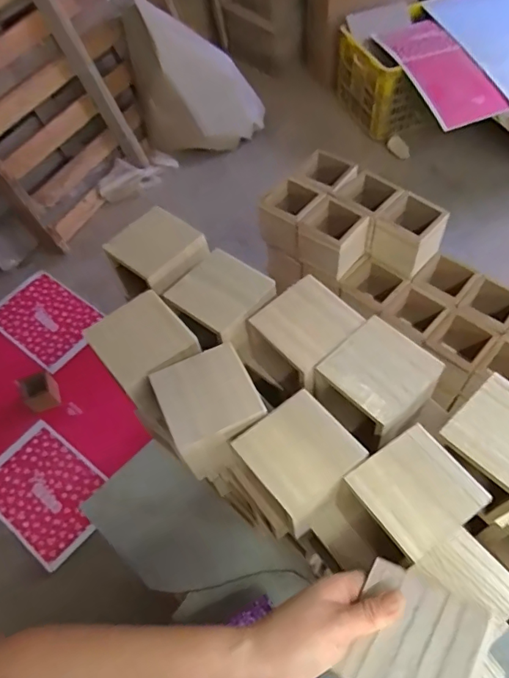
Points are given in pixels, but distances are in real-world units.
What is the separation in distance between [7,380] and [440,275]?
1542 millimetres

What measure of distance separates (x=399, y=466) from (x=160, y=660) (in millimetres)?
244

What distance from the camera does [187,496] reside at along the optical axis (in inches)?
37.26

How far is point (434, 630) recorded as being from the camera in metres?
0.317

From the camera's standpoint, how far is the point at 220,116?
2.117m

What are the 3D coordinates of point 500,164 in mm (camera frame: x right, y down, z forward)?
(1048, -732, 2064)

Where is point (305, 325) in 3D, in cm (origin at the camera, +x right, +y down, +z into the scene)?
(5.4, -1.2, 49.4)

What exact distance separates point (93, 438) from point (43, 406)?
205mm

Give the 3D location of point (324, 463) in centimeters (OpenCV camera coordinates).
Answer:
(6.3, 11.1, 40.9)

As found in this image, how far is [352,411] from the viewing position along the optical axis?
50.6 cm

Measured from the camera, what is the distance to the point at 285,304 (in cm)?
51.4

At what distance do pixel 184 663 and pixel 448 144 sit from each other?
2220 millimetres

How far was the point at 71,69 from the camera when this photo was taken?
1.950 m

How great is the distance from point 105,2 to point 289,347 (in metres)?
2.087

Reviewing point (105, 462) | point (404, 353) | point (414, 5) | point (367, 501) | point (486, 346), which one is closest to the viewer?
point (367, 501)

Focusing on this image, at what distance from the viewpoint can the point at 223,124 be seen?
7.036 ft

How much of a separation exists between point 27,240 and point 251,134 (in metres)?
1.086

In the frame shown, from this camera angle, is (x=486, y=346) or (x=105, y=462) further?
(x=105, y=462)

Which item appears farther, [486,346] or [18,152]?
[18,152]

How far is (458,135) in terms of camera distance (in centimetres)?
200.9

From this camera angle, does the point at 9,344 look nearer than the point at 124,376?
No

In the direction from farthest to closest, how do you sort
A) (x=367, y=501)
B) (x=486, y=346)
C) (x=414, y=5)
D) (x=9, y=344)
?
(x=414, y=5) → (x=9, y=344) → (x=486, y=346) → (x=367, y=501)

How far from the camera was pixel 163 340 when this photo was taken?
1.623 ft
